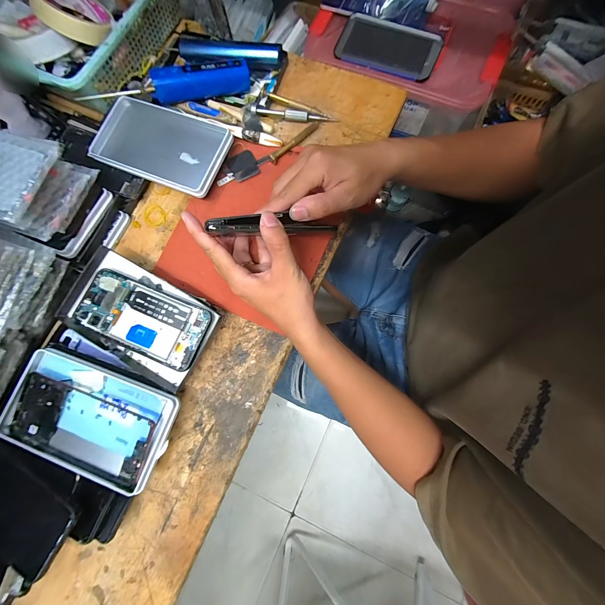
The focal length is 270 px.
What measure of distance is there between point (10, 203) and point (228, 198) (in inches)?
8.66

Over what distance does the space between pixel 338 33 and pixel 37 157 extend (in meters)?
0.490

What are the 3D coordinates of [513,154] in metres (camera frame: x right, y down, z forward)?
(0.244, -0.171, 0.312)

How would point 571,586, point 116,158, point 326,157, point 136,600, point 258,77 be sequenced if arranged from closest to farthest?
1. point 571,586
2. point 326,157
3. point 136,600
4. point 116,158
5. point 258,77

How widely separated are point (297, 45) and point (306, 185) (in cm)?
44.9

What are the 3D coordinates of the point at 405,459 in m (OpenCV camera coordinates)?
(0.113, 0.171, 0.295)

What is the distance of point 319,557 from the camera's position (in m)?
0.860

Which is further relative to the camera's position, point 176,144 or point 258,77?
point 258,77

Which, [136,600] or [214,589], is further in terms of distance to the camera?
[214,589]

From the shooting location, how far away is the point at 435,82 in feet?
1.402

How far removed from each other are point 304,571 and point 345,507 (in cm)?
22.4

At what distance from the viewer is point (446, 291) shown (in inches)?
14.68

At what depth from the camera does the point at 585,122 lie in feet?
0.868

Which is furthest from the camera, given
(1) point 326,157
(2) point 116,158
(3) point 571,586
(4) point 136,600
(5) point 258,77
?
(5) point 258,77

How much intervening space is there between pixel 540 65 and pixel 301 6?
1.460 ft

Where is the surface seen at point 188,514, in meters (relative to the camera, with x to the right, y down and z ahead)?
(-0.130, 0.242, 0.307)

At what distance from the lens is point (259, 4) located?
21.45 inches

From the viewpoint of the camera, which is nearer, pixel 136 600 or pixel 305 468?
pixel 136 600

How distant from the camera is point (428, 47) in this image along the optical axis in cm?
43.0

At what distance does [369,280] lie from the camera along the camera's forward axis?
540 mm

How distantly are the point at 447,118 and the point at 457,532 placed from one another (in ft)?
1.920

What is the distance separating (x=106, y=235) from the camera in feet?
1.177

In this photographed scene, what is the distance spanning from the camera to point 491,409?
0.249 m
